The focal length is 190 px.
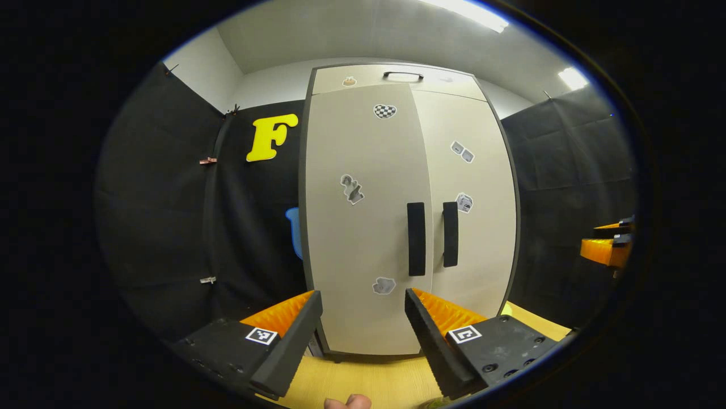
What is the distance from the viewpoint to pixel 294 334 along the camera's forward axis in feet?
0.25

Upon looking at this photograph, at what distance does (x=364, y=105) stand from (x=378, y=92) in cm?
5.8

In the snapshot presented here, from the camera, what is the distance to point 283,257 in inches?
31.16

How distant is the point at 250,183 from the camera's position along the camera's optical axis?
789mm

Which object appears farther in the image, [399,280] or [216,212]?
[216,212]

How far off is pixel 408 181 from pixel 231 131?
1.06 metres

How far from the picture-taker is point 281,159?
0.83 metres

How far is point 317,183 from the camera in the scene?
36.5 cm

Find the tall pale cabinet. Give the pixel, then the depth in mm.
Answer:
[368,226], 343 mm

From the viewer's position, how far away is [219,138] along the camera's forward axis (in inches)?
28.99

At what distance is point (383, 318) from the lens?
33.0 cm

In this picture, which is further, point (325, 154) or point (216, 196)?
point (216, 196)

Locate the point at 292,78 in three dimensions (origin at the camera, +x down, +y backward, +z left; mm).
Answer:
(-1021, -887, 482)

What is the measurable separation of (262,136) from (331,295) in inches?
37.29

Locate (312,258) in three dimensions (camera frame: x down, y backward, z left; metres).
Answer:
(0.123, -0.360, 0.104)

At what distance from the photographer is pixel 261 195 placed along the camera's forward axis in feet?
2.62

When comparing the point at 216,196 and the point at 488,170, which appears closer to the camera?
the point at 488,170

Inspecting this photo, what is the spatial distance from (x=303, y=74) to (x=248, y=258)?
136.4 centimetres
